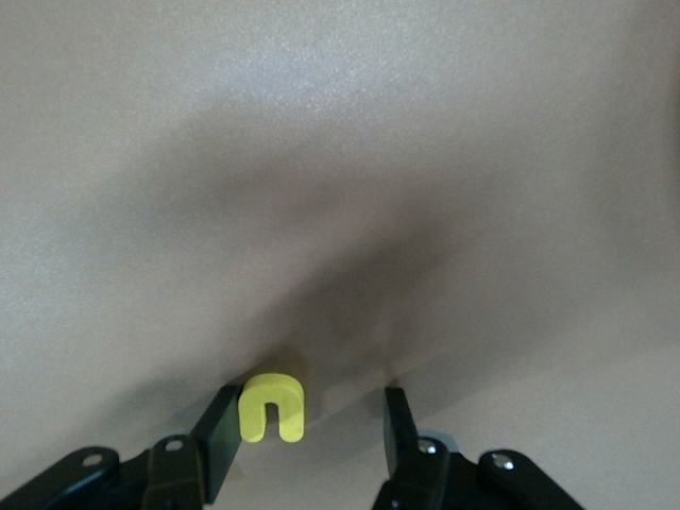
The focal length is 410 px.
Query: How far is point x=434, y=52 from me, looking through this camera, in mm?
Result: 122 mm
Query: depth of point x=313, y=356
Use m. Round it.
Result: 0.15 m
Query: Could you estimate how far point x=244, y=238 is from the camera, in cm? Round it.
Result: 14 cm
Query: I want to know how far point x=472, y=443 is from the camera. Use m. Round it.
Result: 0.16 m
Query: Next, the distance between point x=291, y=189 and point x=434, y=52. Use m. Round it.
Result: 0.06 m
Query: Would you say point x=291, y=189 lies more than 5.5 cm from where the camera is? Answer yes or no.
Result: yes
